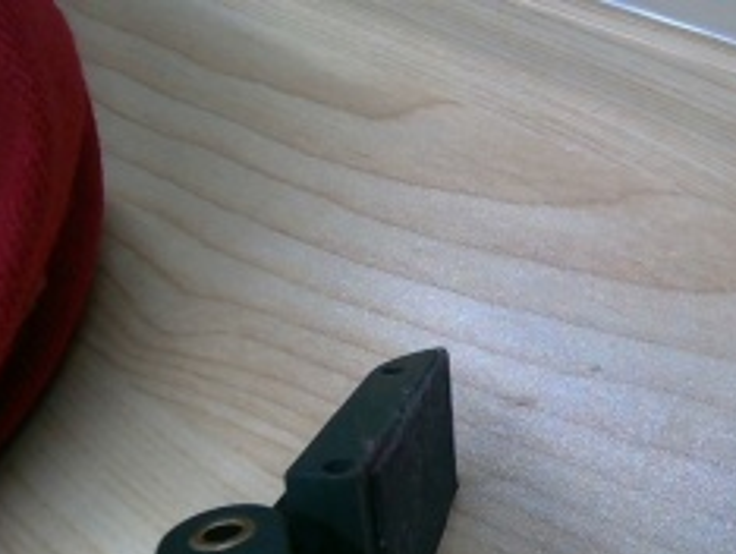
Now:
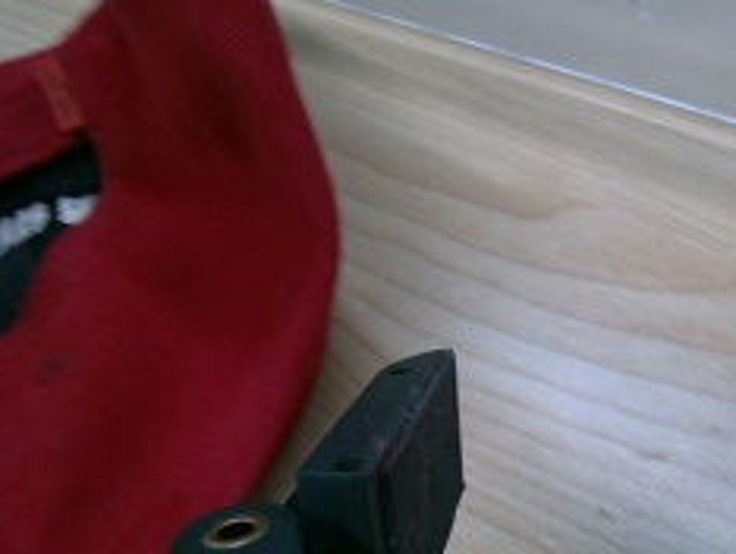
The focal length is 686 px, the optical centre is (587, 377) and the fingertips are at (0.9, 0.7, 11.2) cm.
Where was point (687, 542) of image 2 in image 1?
[555, 507]
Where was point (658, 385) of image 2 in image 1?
[529, 316]
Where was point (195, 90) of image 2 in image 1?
out of view
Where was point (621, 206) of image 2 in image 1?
[491, 104]
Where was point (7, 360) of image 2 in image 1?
out of view
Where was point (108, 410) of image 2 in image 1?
out of view
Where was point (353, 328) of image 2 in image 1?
[145, 252]
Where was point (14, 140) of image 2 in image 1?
out of view
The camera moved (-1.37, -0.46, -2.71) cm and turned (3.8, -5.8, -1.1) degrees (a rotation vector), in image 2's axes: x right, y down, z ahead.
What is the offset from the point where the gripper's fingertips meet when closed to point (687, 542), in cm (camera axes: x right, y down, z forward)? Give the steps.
In image 1: (555, 507)
Lens distortion: small
Without the rotation = (555, 507) rotated by (-3.8, 5.8, 1.1) degrees = (622, 555)
Shift in x = 622 - 687 = -65 px
Pixels from centre = 622 - 587 = 35 px
Depth = (focal length * move right - pixels from centre * move ahead) / shift = (686 * (-1.37) - 35 * (-2.71)) / (-65) = (-939.82 - (-94.85)) / (-65) = -844.97 / (-65) = 13.0 cm
Right of the camera = (x - centre x) * depth / focal length = (687 - 587) * 13.0 / 686 = 1.9 cm
Down from the camera = (y - centre y) * depth / focal length = (542 - 377) * 13.0 / 686 = 3.1 cm
From the fingertips = (right, down, depth) - fingertips = (1.9, 3.1, 13.0) - (0.9, 0.7, 11.2) = (1.0, 2.4, 1.8) cm
If I closed now, would that point be between the fingertips? no
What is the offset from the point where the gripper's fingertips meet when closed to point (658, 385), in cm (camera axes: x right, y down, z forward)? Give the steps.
In image 1: (529, 316)
Lens distortion: small
Without the rotation = (529, 316) rotated by (-3.8, 5.8, 1.1) degrees = (599, 361)
Shift in x = 599 - 658 = -59 px
Pixels from centre = 599 - 587 = 12 px
Depth = (focal length * move right - pixels from centre * move ahead) / shift = (686 * (-1.37) - 12 * (-2.71)) / (-59) = (-939.82 - (-32.52)) / (-59) = -907.3 / (-59) = 15.4 cm
Right of the camera = (x - centre x) * depth / focal length = (658 - 587) * 15.4 / 686 = 1.6 cm
Down from the camera = (y - centre y) * depth / focal length = (385 - 377) * 15.4 / 686 = 0.2 cm
From the fingertips = (right, down, depth) - fingertips = (1.6, 0.2, 15.4) - (0.9, 0.7, 11.2) = (0.7, -0.5, 4.2) cm
If I closed now, would that point be between the fingertips? no
